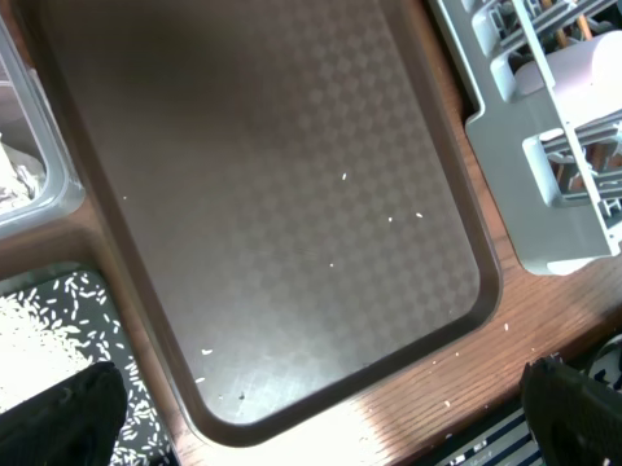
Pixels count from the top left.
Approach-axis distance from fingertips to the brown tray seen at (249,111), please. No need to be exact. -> 285 mm
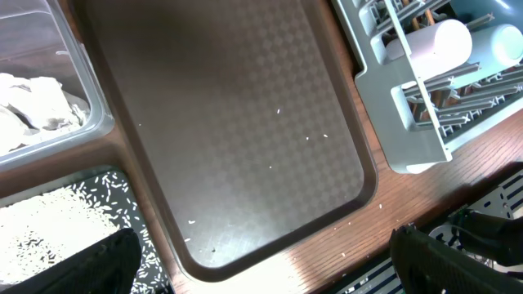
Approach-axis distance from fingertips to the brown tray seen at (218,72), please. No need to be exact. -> 284 mm
